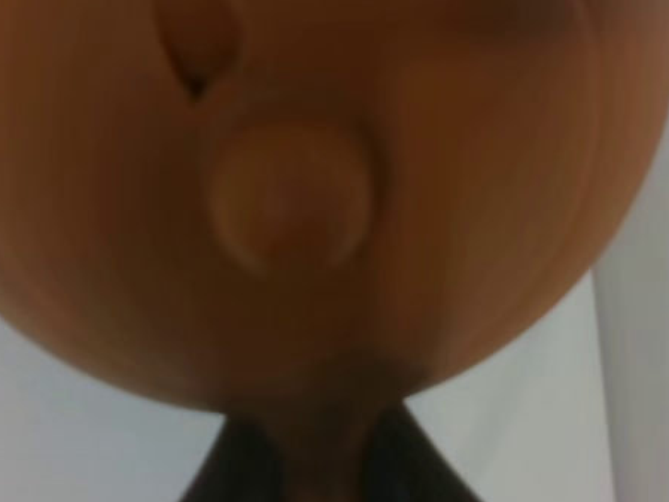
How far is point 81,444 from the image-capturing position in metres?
0.179

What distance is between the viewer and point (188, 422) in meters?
0.199

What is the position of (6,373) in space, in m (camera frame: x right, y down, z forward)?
(-0.061, 0.023, 0.164)

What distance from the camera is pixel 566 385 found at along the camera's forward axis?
31.3 centimetres

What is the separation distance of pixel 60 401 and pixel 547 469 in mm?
196

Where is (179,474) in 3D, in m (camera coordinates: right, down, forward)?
(-0.034, 0.049, 0.199)

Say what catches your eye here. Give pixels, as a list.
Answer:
- brown teapot (262, 121)

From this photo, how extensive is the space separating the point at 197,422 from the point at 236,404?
0.288 feet

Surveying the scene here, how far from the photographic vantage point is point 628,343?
1.076ft

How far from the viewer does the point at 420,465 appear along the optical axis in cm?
9.8

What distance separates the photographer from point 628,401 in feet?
1.106

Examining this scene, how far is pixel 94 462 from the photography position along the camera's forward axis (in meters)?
0.182

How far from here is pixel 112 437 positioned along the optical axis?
7.25 inches

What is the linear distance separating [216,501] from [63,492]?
0.326ft
